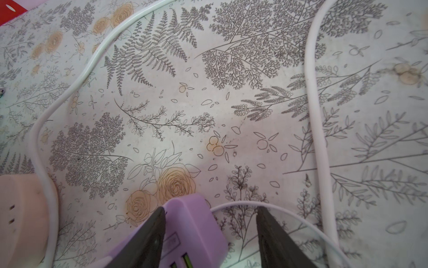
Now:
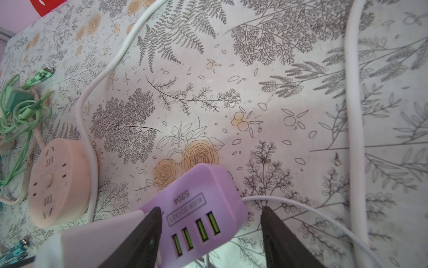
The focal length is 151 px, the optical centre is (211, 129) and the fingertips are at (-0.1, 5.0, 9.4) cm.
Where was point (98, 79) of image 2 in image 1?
[58, 102]
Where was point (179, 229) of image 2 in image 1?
out of view
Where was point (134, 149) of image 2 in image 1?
[102, 181]
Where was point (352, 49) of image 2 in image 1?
[311, 75]
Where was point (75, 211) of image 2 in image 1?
[27, 263]
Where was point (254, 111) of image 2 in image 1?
[228, 135]
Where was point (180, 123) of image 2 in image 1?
[153, 149]
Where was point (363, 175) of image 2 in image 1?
[331, 194]
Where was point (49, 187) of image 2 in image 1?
out of view
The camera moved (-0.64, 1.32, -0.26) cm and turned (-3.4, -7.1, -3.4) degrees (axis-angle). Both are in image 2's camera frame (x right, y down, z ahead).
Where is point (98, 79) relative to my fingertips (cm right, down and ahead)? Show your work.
In image 1: (58, 102)
Lens distortion: small, but non-square pixels can throw off triangulation
Estimated depth ≈ 22.7 cm
Right of the camera ≈ -17.1 cm
Down from the camera ≈ -7.0 cm
From the fingertips = (right, down, depth) - fingertips = (-17.1, -7.0, 22.7) - (-0.1, 5.0, 9.4) = (-17.0, -12.0, 13.3) cm
Between the fingers? no
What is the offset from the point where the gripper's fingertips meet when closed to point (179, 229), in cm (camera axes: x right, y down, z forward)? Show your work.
In image 1: out of view, so can't triangulate
Estimated depth ≈ 10.0 cm
Right of the camera ≈ -2.1 cm
Down from the camera ≈ 6.2 cm
From the fingertips = (right, down, depth) - fingertips = (-2.1, 6.2, 10.0) - (-0.1, 5.0, 9.4) = (-2.0, 1.2, 0.6) cm
Between the fingers? maybe
